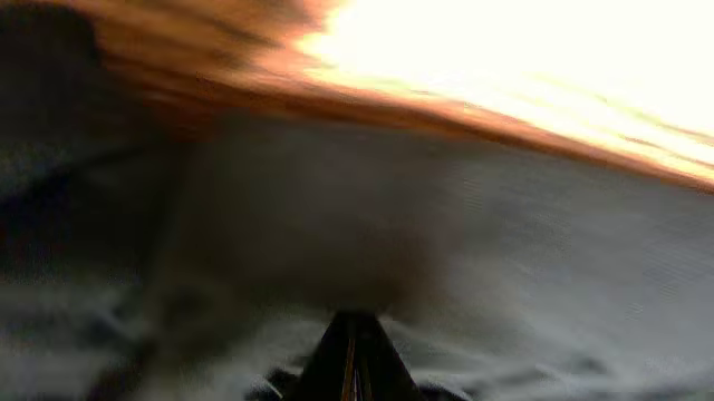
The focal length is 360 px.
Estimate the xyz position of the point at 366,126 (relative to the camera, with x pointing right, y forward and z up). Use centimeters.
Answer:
(0.2, 8.1, 1.7)

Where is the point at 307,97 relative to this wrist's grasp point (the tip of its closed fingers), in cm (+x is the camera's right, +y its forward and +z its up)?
(-1.0, -1.9, 5.6)

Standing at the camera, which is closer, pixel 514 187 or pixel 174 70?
pixel 174 70

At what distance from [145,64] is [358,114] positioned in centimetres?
4.3

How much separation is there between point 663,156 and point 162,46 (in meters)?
0.121

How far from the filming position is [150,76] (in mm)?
70

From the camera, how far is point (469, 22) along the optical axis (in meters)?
0.069

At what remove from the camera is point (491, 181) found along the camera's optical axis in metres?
0.091

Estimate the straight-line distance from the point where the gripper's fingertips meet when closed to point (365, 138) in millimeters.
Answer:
50

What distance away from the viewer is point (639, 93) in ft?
0.270

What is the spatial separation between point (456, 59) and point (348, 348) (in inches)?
2.51

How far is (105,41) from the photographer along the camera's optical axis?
65 millimetres

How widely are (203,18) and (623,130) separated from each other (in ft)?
0.318

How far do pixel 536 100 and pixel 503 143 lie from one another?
0.012 m

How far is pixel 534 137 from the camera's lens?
8.7 centimetres

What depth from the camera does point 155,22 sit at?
0.064 m

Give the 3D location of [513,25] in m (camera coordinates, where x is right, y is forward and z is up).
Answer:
(0.030, 0.071, 0.035)

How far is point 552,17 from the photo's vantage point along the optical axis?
70mm

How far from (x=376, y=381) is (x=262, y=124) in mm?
56

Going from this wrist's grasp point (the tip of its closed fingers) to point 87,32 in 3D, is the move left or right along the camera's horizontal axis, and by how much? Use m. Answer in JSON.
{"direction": "left", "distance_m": 0.047}

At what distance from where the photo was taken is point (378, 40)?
7.0cm

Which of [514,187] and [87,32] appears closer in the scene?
[87,32]

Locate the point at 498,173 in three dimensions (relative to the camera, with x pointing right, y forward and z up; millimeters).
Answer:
(35, 91, 7)
